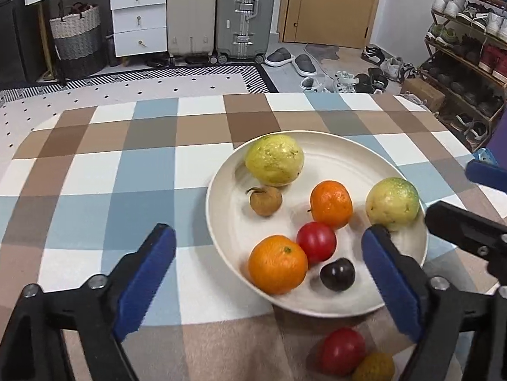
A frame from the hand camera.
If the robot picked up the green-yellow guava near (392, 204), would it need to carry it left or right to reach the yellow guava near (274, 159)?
left
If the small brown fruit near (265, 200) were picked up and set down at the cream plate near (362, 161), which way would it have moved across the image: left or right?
right
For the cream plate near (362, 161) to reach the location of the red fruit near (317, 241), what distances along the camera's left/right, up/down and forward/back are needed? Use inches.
left 3.0 inches; down 2.5 inches; back 4.3 inches
